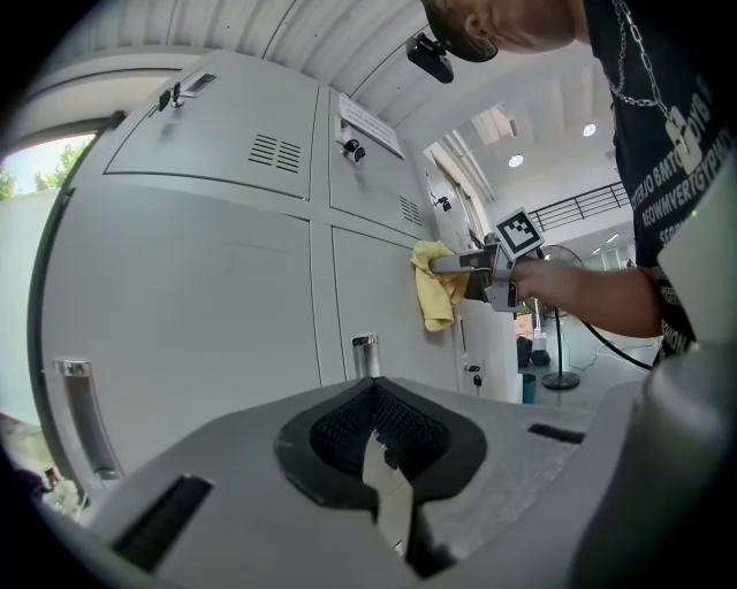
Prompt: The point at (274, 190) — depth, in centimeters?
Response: Roughly 17.7cm from the viewpoint.

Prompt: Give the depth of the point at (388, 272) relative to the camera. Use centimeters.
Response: The point at (388, 272) sits about 27.7cm away.

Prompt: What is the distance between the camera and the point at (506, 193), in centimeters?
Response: About 446.1cm from the camera.

